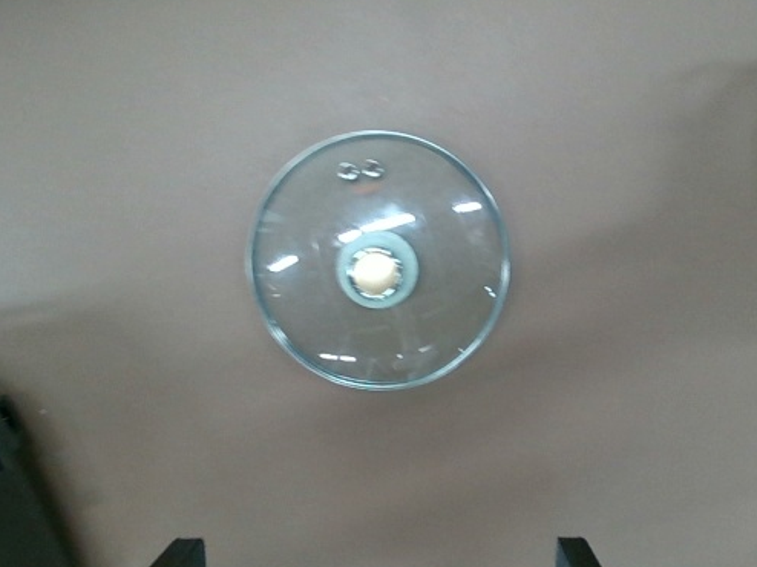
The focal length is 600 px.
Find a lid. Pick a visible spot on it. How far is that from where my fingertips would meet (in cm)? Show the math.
Where the fingertips would meet: pixel (382, 551), depth ≈ 16.4 cm
Lid: pixel (379, 267), depth ≈ 49.8 cm
Forward = object depth - fingertip depth = 49.8 - 16.4 = 33.4 cm
Right of the fingertips ≈ -2.4 cm
Down from the fingertips ≈ -11.2 cm
Straight-line distance = √(forward² + right² + down²) = √(33.4² + (-2.4)² + (-11.2)²) = 35.3 cm
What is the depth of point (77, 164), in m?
0.53
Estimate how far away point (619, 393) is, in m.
0.59
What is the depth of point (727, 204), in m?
0.55
